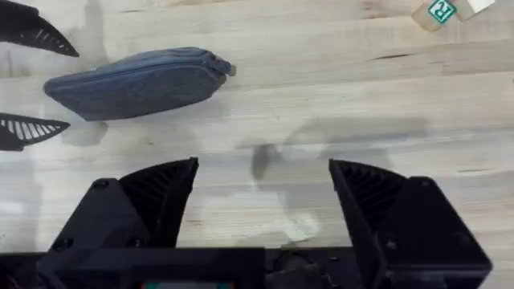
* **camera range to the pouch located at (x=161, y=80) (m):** 0.387
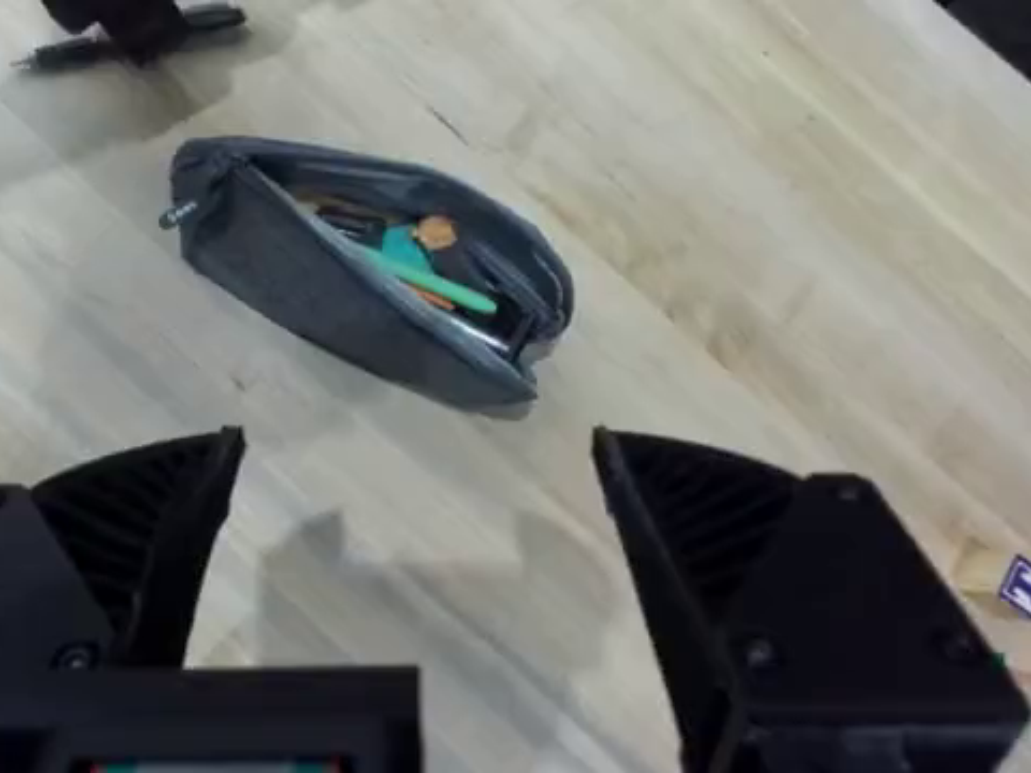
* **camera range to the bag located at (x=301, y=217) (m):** 0.393
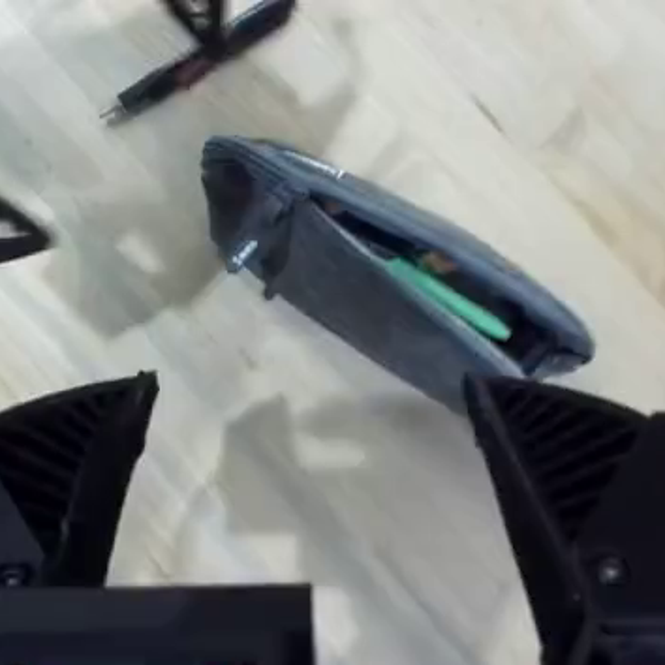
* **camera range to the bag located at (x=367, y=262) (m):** 0.336
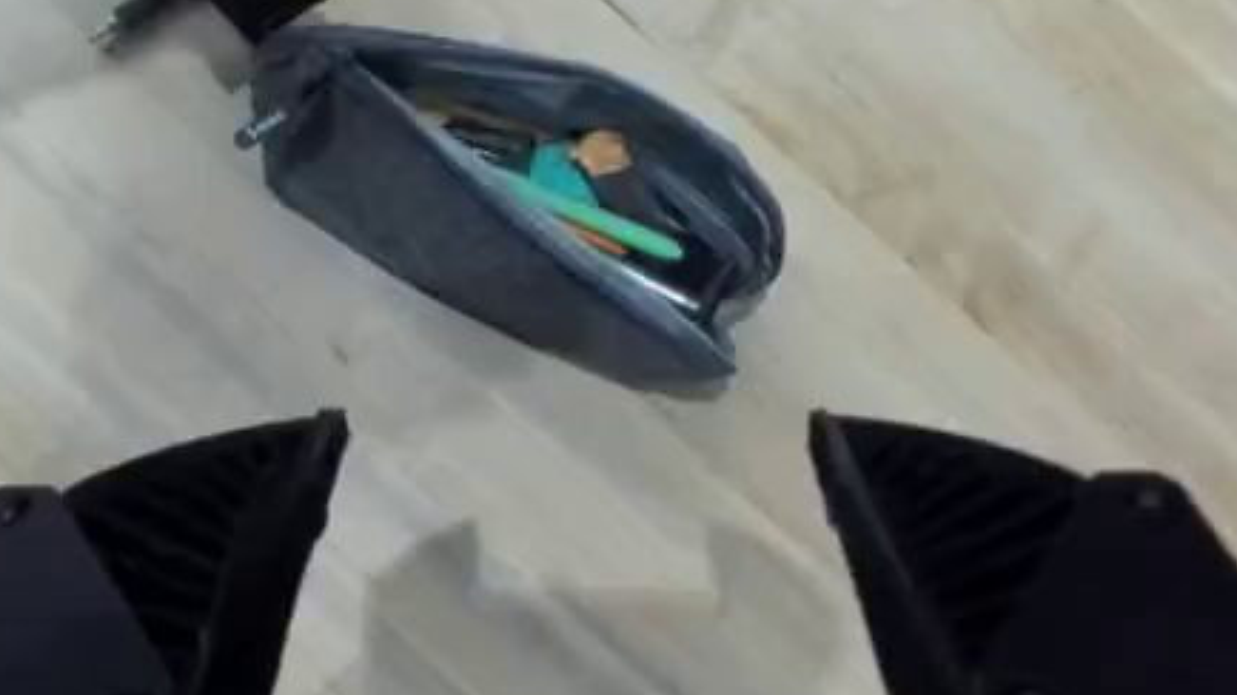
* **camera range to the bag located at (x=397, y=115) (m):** 0.395
